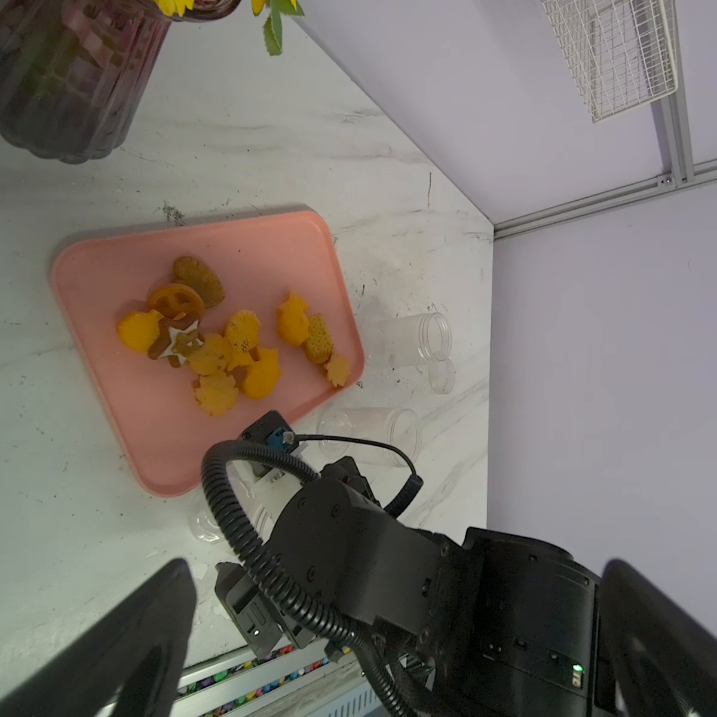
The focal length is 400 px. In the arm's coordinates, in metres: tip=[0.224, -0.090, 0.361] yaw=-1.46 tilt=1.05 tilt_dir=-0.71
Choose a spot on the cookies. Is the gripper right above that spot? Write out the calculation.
Cookies: at (211, 357)
Where the gripper would land: (44, 474)
Offset right in the image ≈ 0.111 m
Offset up in the image ≈ 0.096 m
Image right, in the arm's axes = (cos(yaw), sin(yaw)) = (cos(-1.46), sin(-1.46)) = (0.111, -0.994)
Image up, in the arm's axes = (-sin(yaw), cos(yaw)) = (0.994, 0.111)
Move = offset right * image right + offset up * image up = 0.111 * (0.111, -0.994) + 0.096 * (0.994, 0.111) = (0.108, -0.100) m
Target = tip + move = (0.224, -0.090) + (0.108, -0.100) = (0.332, -0.190) m
Length of the move = sqrt(0.108^2 + (-0.100)^2) = 0.147 m
Lined up (within 0.02 m)? 0.147 >= 0.02, so no
